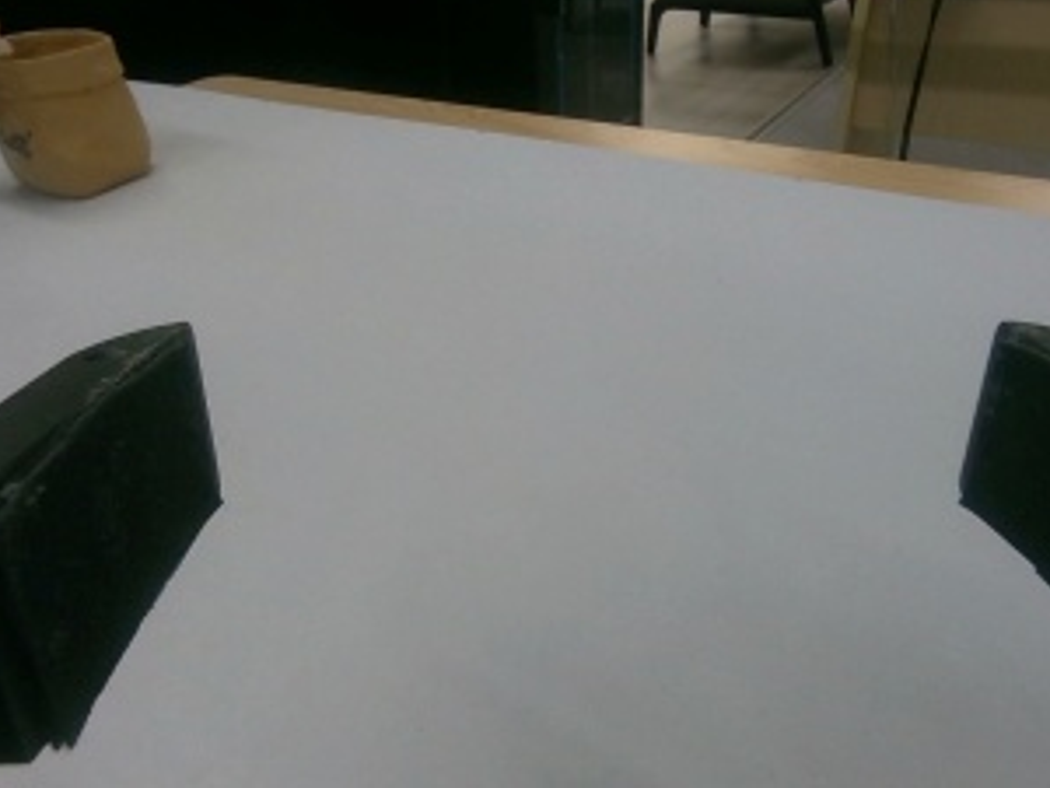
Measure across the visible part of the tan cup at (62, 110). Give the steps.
Real span ≈ 10.0 cm
Endpoints: (37, 34), (90, 194)
Span in pixels = √((90 - 37)² + (194 - 34)²) = 169 px
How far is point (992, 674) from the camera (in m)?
0.16
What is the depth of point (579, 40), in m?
1.74
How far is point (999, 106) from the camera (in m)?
1.32
